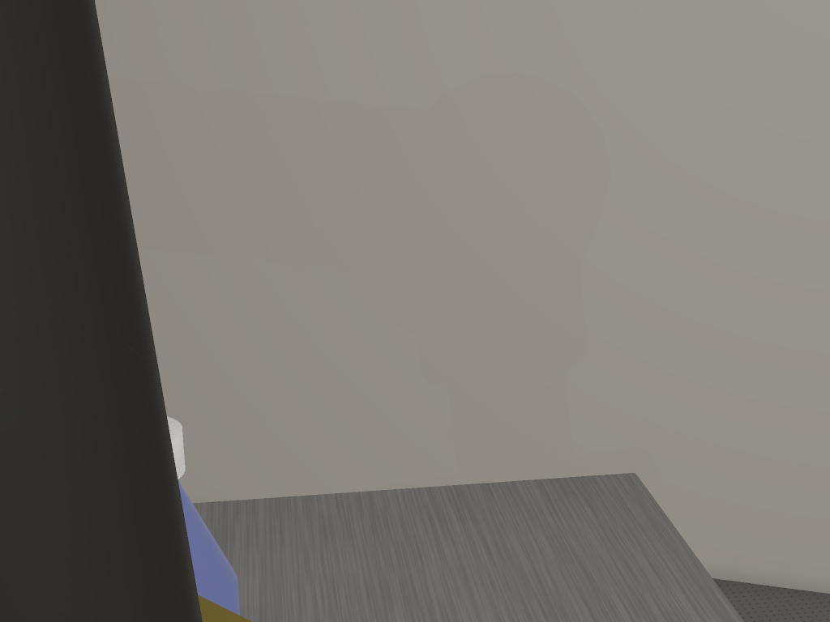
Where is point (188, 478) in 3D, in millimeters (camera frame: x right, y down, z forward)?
(-507, 374, 2815)

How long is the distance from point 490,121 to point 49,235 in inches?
85.69

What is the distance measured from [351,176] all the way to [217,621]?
2192 mm

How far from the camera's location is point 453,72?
2372mm

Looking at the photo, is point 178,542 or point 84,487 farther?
point 178,542

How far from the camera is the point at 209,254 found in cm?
263.9

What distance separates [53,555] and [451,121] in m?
2.195

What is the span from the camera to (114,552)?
0.257 metres

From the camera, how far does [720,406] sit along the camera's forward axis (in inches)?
94.43

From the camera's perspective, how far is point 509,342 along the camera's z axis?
98.11 inches

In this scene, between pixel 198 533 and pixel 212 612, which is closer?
pixel 212 612

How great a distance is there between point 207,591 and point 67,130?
0.175 metres

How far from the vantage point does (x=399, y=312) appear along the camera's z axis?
2.545 m

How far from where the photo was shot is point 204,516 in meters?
0.704

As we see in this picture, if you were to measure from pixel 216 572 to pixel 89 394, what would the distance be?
14.3 centimetres

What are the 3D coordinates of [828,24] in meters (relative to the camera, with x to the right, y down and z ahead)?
(0.707, -0.490, 2.152)

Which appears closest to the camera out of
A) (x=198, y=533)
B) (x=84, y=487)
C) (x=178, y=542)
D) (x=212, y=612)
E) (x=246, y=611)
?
(x=84, y=487)

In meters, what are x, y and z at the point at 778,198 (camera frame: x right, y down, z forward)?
(0.652, -0.201, 2.258)

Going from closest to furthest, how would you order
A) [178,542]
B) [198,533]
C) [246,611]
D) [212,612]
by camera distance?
[178,542] < [212,612] < [198,533] < [246,611]

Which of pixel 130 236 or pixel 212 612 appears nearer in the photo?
pixel 130 236

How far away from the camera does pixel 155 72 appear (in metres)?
2.558

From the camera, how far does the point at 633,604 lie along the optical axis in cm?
60.5

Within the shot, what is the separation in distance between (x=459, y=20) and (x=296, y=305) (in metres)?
0.680
